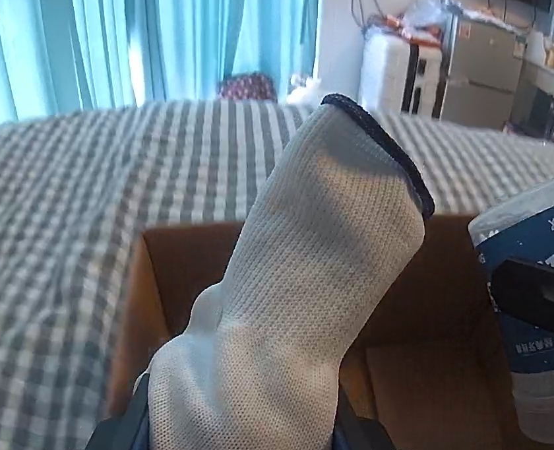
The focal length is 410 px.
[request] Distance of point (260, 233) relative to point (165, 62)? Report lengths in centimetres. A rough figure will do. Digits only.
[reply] 217
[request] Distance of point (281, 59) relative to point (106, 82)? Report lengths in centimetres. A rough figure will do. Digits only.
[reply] 97
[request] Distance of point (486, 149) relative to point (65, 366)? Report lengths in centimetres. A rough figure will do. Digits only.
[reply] 50
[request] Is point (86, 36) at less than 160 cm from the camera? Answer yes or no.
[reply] Yes.
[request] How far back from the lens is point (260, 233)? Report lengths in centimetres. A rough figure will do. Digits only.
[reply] 11
